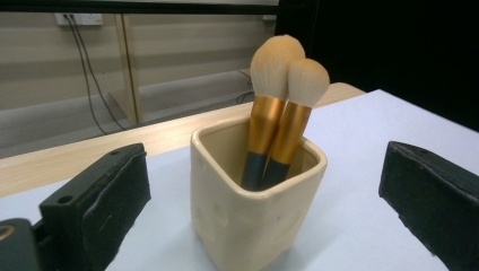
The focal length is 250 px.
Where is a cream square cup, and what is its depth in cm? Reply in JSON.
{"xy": [246, 221], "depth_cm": 15.2}
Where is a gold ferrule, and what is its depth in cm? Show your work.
Pixel: (268, 106)
Edge pixels: (253, 150), (271, 97)
Apparent span = √((271 − 253)² + (150 − 97)²) = 56 px
Real span ≈ 4.5 cm
Distance from the camera = focal length × real span / apparent span = 250 × 4.5 / 56 = 20.1 cm
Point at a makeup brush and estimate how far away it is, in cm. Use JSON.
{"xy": [281, 50], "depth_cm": 18.3}
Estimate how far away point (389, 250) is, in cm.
24.5
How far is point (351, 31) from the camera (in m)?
1.13
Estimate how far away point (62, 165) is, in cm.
31.0
